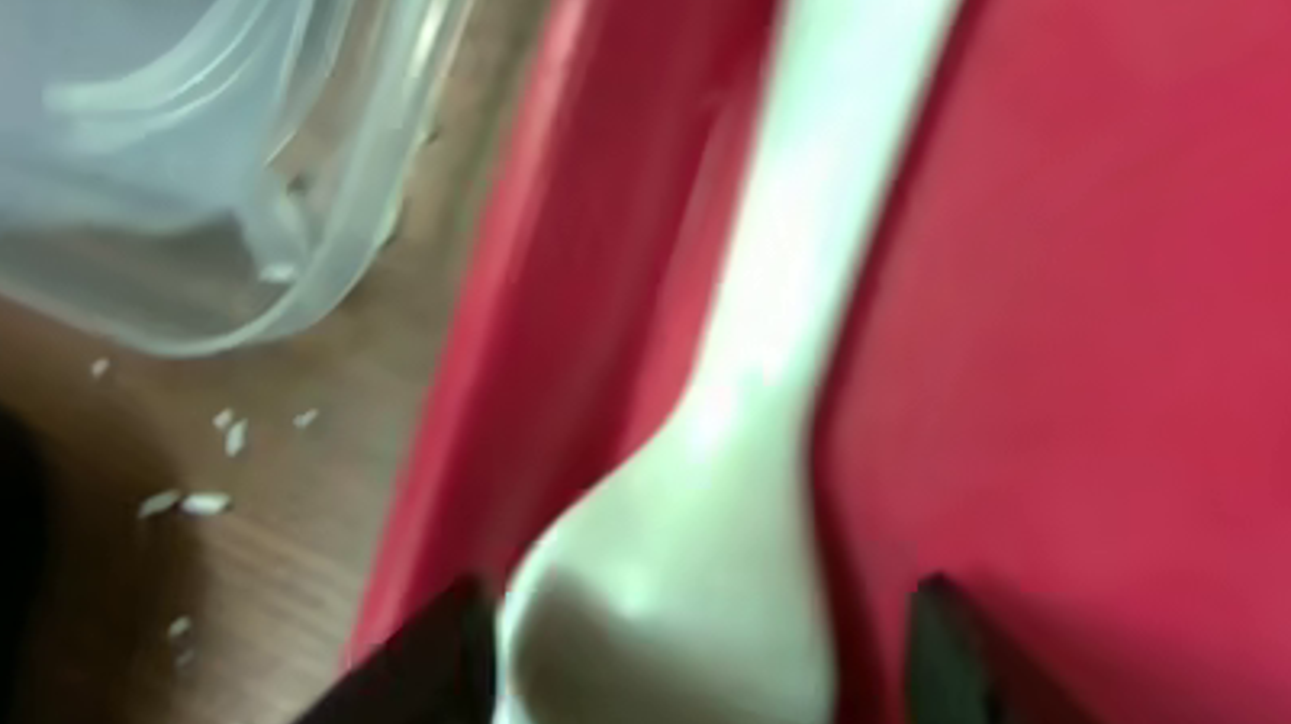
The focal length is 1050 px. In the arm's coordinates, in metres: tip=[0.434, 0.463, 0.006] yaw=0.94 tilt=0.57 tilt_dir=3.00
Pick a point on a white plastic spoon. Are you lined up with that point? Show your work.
White plastic spoon: pixel (664, 635)
Going straight down, the gripper lands at: (705, 619)
Gap right in the picture ≈ -0.004 m
Gap up in the picture ≈ -0.002 m
Picture right, in the arm's axes = (cos(yaw), sin(yaw)) = (cos(0.94), sin(0.94)) = (0.590, 0.808)
Picture up, in the arm's axes = (-sin(yaw), cos(yaw)) = (-0.808, 0.590)
Move = gap right * picture right + gap up * picture up = -0.004 * (0.590, 0.808) + (-0.002) * (-0.808, 0.590) = (-0.001, -0.004) m
Target = tip + move = (0.434, 0.463) + (-0.001, -0.004) = (0.433, 0.459) m
Distance to move = sqrt((-0.001)^2 + (-0.004)^2) = 0.004 m
Lined up (within 0.02 m)? 0.004 < 0.02, so yes
